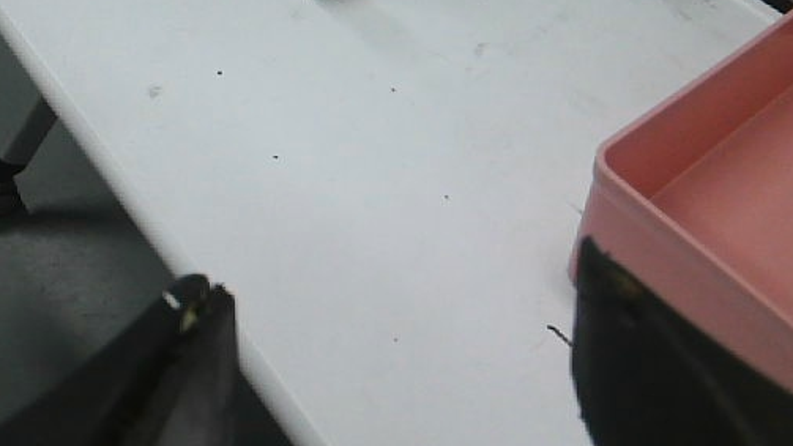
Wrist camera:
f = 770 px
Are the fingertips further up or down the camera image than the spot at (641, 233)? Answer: Down.
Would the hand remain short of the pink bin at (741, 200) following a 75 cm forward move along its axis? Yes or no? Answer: No.
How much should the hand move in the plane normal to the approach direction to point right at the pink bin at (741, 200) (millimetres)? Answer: Right: 214 mm, then down: 149 mm.
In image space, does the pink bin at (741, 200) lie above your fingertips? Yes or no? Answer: Yes.
